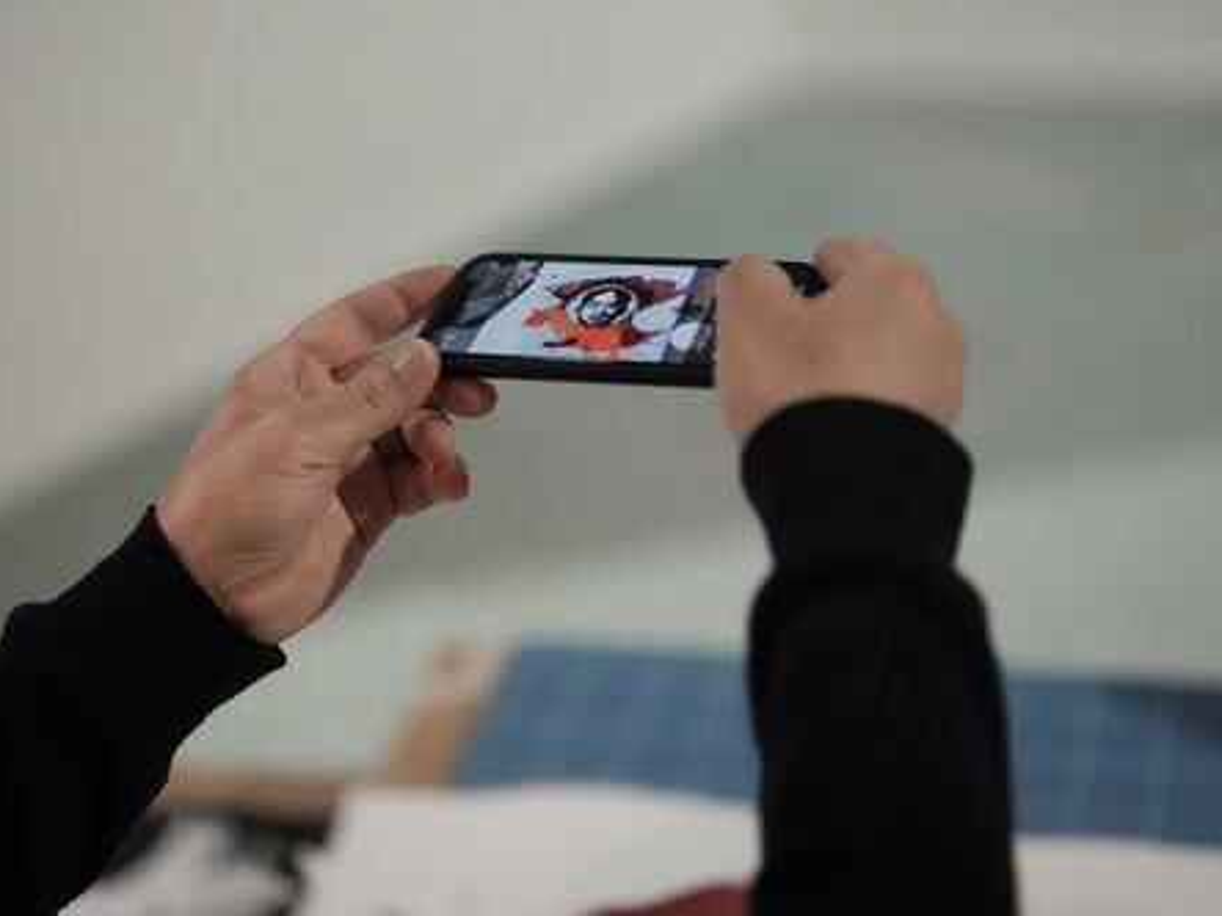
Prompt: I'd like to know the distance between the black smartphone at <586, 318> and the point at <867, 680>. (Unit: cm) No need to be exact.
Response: 31 centimetres

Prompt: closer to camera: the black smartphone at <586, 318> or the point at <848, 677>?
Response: the point at <848, 677>

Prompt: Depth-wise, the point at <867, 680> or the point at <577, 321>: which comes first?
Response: the point at <867, 680>

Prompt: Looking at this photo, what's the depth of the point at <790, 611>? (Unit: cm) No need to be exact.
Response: 81 centimetres

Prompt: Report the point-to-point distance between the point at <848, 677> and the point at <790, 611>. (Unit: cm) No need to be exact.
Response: 3 centimetres

